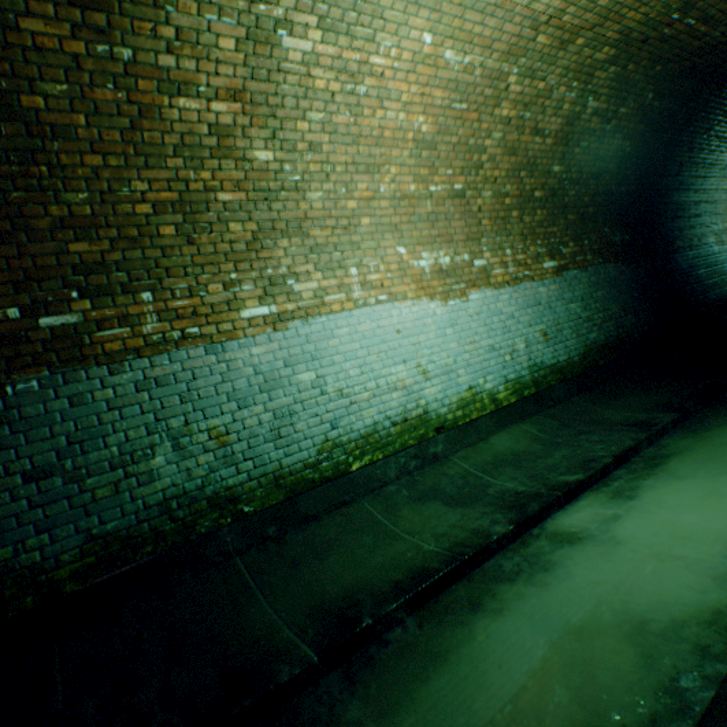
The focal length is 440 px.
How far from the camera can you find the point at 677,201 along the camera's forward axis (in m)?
9.86

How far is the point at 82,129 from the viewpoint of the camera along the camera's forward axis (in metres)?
3.29

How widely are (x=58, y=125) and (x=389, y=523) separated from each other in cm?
415

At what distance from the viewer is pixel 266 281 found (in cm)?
435

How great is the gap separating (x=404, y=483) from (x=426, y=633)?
73.9 inches

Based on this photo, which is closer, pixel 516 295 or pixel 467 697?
pixel 467 697

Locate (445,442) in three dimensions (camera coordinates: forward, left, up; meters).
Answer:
(5.13, -0.95, -0.92)

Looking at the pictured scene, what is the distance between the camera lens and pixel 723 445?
14.0ft

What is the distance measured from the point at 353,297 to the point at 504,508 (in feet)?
8.62

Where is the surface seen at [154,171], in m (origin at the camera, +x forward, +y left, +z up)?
(3.67, 1.79, 1.64)

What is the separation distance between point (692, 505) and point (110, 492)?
4393 mm

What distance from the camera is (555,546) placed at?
3.27 m

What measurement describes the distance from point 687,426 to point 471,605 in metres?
3.94

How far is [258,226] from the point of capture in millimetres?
4313

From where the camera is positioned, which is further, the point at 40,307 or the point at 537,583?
the point at 40,307

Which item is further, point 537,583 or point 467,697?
point 537,583

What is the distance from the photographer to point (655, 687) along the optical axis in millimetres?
1868

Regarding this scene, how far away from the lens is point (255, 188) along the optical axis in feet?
13.9

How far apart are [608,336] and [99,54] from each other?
7.83m

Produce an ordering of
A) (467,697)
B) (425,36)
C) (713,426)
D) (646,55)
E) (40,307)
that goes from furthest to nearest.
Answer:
(646,55) > (713,426) > (425,36) > (40,307) > (467,697)

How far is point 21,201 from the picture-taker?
10.5 ft

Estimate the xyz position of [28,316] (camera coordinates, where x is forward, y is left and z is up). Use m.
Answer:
(3.27, 2.54, 0.36)

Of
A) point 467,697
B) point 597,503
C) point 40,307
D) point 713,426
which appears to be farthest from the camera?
point 713,426
